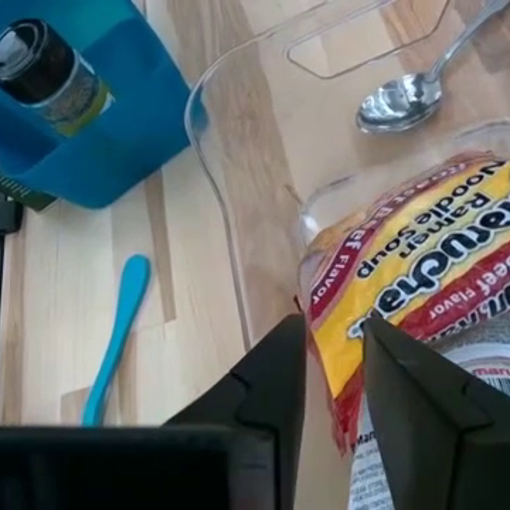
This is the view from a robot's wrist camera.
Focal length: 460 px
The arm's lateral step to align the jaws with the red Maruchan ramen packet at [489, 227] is 5.5 centimeters to the right.
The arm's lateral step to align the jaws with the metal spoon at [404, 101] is 5.3 centimeters to the right.
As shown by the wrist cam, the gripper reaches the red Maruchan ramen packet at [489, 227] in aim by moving up.
